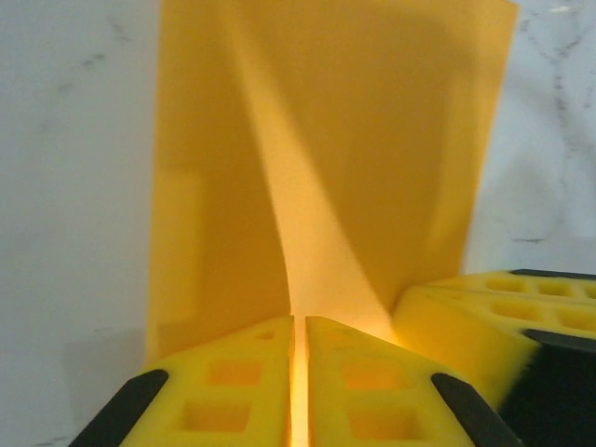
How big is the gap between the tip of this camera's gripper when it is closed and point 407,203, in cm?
4.6

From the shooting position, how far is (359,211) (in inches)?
3.76

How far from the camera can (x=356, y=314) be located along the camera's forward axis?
10.4 centimetres

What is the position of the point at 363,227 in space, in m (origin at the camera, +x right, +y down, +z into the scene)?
(0.018, 0.002, 0.097)

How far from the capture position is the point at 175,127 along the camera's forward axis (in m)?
0.072

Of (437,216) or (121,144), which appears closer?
(121,144)

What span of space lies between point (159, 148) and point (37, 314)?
4.0cm

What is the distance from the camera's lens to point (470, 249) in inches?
4.61

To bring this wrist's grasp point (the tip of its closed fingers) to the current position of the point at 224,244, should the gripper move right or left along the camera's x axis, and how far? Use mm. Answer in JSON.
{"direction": "left", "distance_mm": 17}

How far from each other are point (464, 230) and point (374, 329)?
42 mm

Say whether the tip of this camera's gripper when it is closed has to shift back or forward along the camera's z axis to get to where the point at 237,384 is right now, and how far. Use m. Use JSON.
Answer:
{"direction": "back", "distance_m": 0.025}

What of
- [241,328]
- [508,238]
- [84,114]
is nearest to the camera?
[84,114]

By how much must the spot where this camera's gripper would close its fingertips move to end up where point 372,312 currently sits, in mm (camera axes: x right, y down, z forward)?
(21, -3, 11)

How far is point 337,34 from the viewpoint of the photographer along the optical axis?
8.0 cm

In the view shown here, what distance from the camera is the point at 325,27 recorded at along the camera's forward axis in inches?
3.11

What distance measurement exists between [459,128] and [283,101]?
0.054 metres

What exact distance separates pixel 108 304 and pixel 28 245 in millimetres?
19

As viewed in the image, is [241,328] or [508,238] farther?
[508,238]

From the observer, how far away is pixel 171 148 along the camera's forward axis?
0.238 feet

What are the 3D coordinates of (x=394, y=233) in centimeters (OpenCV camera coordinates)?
(2.7, 0.3, 10.2)

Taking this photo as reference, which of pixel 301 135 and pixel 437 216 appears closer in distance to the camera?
pixel 301 135

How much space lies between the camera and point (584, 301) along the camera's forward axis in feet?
0.300

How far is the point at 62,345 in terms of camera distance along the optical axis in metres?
0.074

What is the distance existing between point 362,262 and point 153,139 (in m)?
0.061

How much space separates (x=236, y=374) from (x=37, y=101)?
61 millimetres

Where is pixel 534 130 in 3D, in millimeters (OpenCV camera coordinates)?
(76, -29, 115)

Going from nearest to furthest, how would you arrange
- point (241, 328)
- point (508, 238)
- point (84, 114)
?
point (84, 114)
point (241, 328)
point (508, 238)
